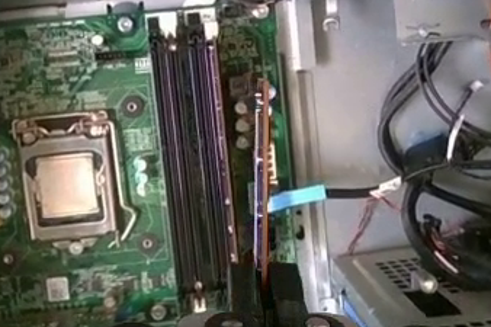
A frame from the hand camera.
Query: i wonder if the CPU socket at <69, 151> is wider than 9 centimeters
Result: No
